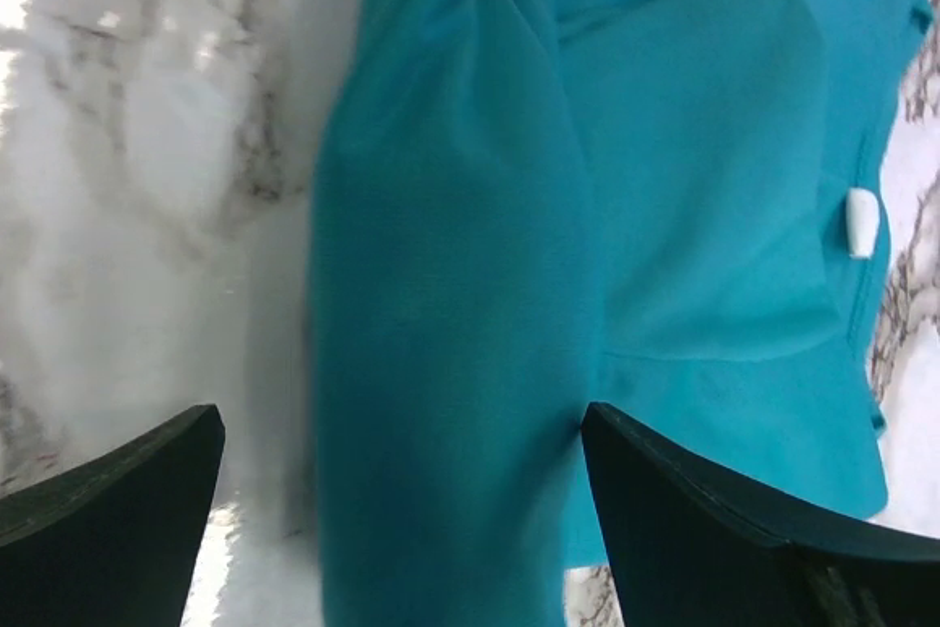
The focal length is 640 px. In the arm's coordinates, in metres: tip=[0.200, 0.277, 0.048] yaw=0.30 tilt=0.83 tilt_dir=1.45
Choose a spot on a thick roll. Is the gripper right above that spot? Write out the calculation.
Thick roll: pixel (454, 349)
Spot straight below the gripper: (399, 419)
Offset right in the picture ≈ 0.007 m
Offset up in the picture ≈ 0.018 m
Picture right, in the arm's axes = (cos(yaw), sin(yaw)) = (cos(0.30), sin(0.30)) = (0.955, 0.296)
Picture up, in the arm's axes = (-sin(yaw), cos(yaw)) = (-0.296, 0.955)
Move = offset right × picture right + offset up × picture up = 0.007 × (0.955, 0.296) + 0.018 × (-0.296, 0.955) = (0.001, 0.019) m
New position = tip + move = (0.200, 0.277) + (0.001, 0.019) = (0.201, 0.296) m
Length of the move = √(0.001² + 0.019²) = 0.019 m
Lined up (within 0.02 m)? 0.019 < 0.02, so yes
